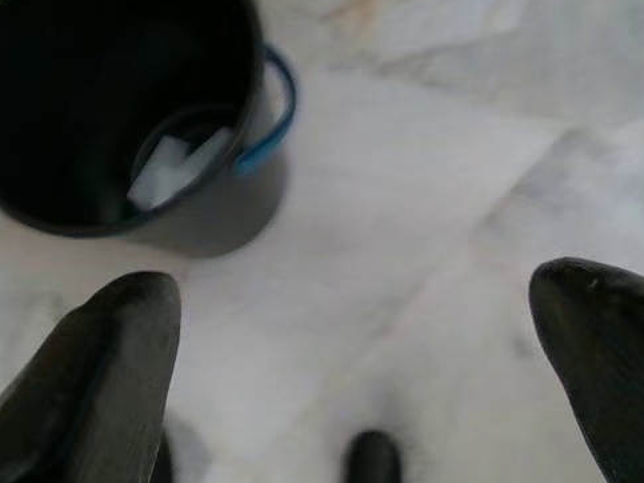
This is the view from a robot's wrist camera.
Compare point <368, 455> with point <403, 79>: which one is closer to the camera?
point <368, 455>
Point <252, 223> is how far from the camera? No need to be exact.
about 615 mm
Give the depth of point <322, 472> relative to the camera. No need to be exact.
about 652 mm
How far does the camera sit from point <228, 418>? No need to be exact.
about 670 mm
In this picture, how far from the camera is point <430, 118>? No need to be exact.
about 698 mm
